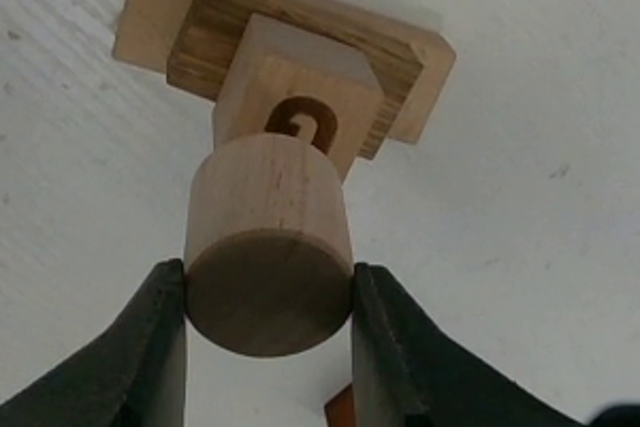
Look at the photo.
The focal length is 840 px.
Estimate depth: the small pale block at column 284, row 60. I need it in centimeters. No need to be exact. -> It's roughly 18 cm from the lens.
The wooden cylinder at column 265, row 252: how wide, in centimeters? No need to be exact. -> Looks like 3 cm.
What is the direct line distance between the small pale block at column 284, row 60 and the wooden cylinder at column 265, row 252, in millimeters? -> Best guess: 60 mm.
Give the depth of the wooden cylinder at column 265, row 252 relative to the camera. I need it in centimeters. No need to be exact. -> It's roughly 13 cm from the lens.
